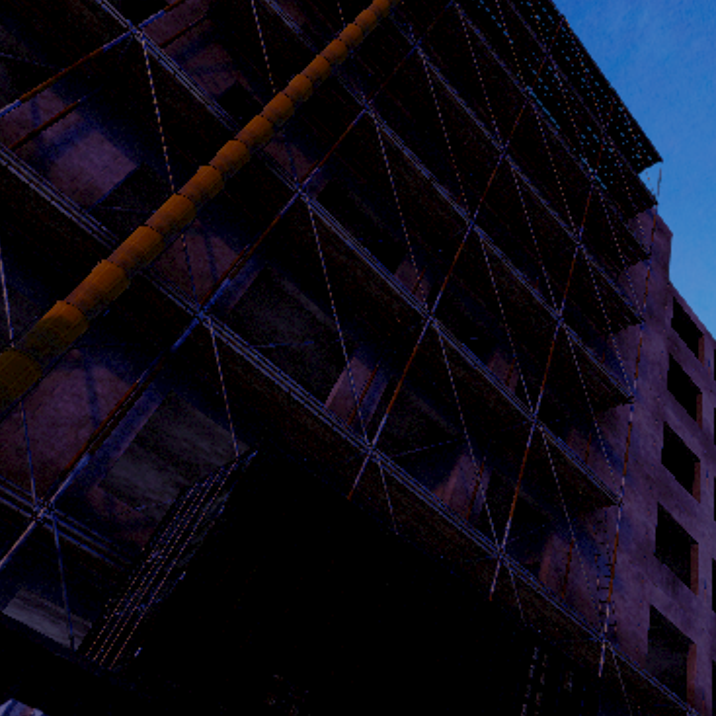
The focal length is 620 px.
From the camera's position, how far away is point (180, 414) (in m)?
13.7

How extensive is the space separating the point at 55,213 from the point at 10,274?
145 centimetres

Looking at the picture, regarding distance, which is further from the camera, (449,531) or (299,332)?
(299,332)

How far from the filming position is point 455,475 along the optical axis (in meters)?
15.9

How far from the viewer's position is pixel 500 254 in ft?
57.4

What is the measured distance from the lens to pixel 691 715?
15.4 meters

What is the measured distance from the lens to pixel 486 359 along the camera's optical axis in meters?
19.8

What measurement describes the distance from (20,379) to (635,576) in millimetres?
18476

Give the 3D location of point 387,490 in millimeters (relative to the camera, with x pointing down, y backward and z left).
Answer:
(2584, -11939, -609)

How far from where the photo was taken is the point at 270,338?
17333 millimetres

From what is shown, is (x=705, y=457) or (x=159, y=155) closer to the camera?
(x=159, y=155)

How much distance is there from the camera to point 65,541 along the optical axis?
30.4 ft

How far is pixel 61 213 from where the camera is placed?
10.6 m

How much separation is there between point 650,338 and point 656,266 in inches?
199

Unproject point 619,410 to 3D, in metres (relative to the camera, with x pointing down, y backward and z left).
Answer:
(1.96, -22.07, -9.71)

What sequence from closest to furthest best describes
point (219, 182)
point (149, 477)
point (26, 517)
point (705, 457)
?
point (26, 517) < point (219, 182) < point (149, 477) < point (705, 457)

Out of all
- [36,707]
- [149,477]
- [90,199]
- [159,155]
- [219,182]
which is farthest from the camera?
[149,477]

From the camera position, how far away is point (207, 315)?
11.1 metres

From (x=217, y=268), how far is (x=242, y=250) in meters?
0.69

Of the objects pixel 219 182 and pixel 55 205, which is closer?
pixel 55 205

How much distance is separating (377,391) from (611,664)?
9495 millimetres

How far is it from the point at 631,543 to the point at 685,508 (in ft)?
15.7

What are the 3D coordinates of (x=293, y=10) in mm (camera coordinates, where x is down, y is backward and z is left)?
(-9697, -18494, 1683)
